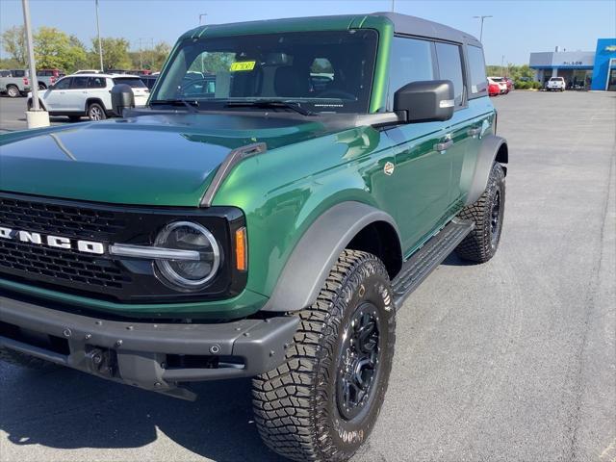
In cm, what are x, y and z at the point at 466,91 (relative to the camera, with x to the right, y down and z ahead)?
(135, -119, 491)

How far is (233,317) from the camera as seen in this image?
2.12 metres

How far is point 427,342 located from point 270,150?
213 centimetres

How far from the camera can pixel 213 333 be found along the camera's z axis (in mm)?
2053

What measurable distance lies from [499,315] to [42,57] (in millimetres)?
66319

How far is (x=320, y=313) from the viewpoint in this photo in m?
2.30

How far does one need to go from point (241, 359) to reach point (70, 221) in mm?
830

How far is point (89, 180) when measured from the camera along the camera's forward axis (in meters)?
2.14

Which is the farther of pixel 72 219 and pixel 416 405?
pixel 416 405

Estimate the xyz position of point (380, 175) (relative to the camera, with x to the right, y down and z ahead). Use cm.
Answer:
(38, -29, 297)

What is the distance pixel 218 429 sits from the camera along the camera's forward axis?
2932 millimetres

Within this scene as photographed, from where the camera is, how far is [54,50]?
6234cm

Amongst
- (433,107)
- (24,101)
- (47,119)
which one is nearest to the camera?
(433,107)

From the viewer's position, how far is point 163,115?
338 cm

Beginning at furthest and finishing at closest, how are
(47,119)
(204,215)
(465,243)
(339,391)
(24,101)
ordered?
1. (24,101)
2. (47,119)
3. (465,243)
4. (339,391)
5. (204,215)

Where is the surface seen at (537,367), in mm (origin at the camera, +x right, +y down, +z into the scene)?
(1411, 837, 3531)

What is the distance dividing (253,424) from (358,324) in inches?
32.9

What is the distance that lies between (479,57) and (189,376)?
4.68 m

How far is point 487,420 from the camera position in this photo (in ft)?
9.76

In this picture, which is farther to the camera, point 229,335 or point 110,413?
point 110,413

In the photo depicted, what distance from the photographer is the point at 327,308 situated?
232 cm

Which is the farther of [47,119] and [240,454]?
[47,119]

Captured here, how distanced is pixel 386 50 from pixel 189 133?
1329mm
